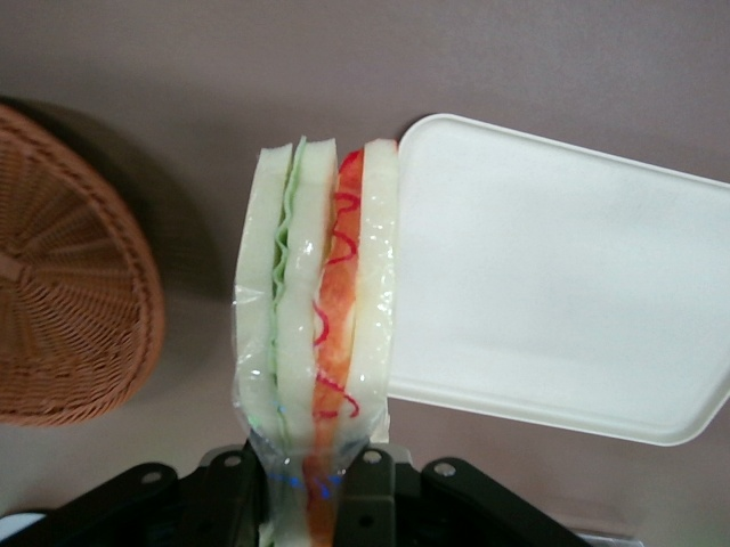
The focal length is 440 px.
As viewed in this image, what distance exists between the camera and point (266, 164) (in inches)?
5.94

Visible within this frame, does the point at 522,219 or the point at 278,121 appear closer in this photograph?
the point at 278,121

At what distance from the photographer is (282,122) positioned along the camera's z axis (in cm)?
33.8

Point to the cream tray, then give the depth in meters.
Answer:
(548, 285), 0.394 meters

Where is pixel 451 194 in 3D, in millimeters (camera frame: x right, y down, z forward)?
(67, -69, 358)

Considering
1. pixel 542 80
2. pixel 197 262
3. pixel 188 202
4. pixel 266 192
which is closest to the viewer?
pixel 266 192

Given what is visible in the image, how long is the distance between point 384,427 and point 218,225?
0.287 meters

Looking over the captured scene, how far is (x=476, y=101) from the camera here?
0.329m

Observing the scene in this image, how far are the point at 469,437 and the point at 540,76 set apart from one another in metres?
0.354

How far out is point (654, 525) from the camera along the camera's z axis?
0.538 metres

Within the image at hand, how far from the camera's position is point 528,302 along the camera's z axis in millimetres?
401

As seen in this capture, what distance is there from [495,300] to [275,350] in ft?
0.999

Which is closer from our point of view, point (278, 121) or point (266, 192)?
point (266, 192)

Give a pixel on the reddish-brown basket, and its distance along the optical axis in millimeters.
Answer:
(69,285), 382 millimeters

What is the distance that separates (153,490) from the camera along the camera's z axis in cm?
10.1

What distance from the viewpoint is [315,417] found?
12.7 cm

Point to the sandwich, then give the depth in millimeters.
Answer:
(319,319), 132 millimeters

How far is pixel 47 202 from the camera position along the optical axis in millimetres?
351

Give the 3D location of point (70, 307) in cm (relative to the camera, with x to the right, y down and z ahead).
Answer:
(-26.6, 2.5, 39.3)

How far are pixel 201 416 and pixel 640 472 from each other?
0.493 m
